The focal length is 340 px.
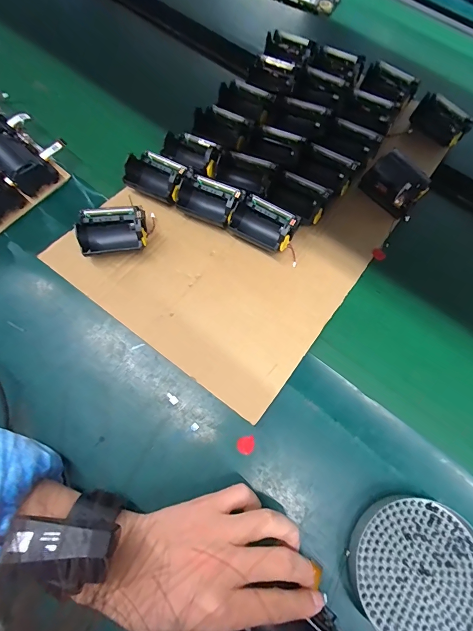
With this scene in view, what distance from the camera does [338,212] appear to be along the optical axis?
16.91 inches

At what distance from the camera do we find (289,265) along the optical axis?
40.3 centimetres

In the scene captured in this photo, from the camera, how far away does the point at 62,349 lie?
367 millimetres

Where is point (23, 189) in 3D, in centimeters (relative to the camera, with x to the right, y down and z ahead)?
(-25.9, -15.3, 41.5)

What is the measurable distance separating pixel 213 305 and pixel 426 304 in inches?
9.97

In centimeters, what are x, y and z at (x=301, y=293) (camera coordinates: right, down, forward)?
(7.5, -2.5, 39.1)

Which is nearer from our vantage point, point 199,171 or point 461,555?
point 461,555

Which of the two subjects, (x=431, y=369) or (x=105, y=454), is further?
(x=431, y=369)

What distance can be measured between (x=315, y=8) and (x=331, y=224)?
43.2 centimetres

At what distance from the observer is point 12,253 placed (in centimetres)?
40.8

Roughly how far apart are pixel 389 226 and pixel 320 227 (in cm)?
8.6

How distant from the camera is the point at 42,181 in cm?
41.6

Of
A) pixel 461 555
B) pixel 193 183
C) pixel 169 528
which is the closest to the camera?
pixel 169 528

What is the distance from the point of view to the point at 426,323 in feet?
1.29

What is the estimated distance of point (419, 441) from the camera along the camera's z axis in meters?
0.33

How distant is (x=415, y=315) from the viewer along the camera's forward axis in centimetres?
39.8

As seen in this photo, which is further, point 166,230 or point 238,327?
point 166,230

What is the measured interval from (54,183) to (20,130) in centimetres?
6.9

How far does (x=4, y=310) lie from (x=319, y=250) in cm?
37.0

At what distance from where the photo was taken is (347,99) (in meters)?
0.45

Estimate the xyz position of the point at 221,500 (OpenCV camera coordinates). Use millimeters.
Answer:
(-12, 151, 278)

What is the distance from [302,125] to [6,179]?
0.38 metres

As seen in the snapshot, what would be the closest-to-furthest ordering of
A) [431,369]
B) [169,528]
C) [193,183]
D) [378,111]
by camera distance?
[169,528]
[431,369]
[193,183]
[378,111]
